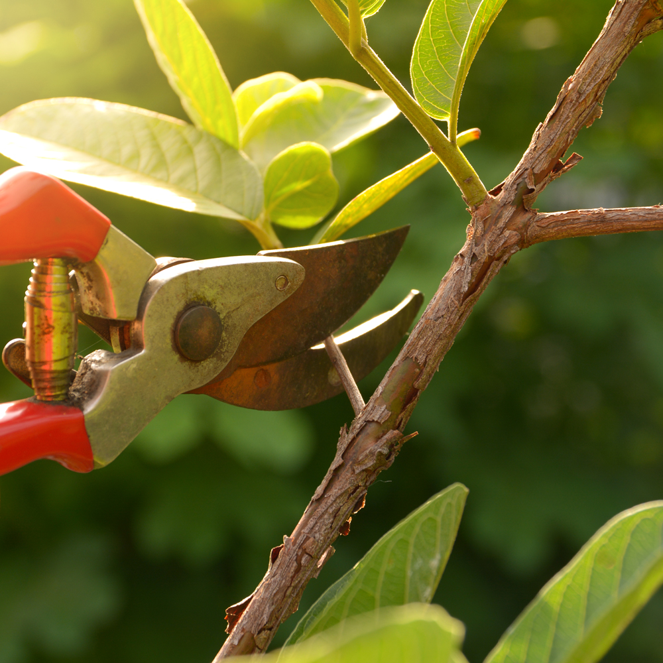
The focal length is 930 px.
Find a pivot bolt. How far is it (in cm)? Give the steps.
Pixel: (198, 333)
Opposite edges: (191, 361), (205, 306)
Size in pixels = √((205 - 191)² + (361 - 306)²) = 57 px
Real size ≈ 1.3 cm
Distance from the camera = focal length × real size / size in pixels = 930 × 1.3 / 57 = 21.2 cm
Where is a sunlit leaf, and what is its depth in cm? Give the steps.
Pixel: (393, 565)
Opposite edges: (287, 644), (466, 496)
Size in pixels = √((466 - 287)² + (644 - 496)²) = 232 px
Real size ≈ 5.2 cm
Distance from the camera = focal length × real size / size in pixels = 930 × 5.2 / 232 = 20.8 cm
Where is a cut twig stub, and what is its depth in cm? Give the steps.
Pixel: (345, 374)
Opposite edges: (327, 336), (361, 411)
Size in pixels = √((361 - 327)² + (411 - 336)²) = 82 px
Real size ≈ 2.2 cm
Distance from the camera = focal length × real size / size in pixels = 930 × 2.2 / 82 = 25.0 cm
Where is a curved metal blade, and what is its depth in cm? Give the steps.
Pixel: (317, 366)
Opposite edges: (190, 392), (423, 300)
Size in pixels = √((423 - 190)² + (392 - 300)²) = 251 px
Real size ≈ 6.9 cm
Distance from the camera = focal length × real size / size in pixels = 930 × 6.9 / 251 = 25.6 cm
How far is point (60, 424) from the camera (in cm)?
20.7
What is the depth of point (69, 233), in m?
0.203
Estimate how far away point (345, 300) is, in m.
0.249
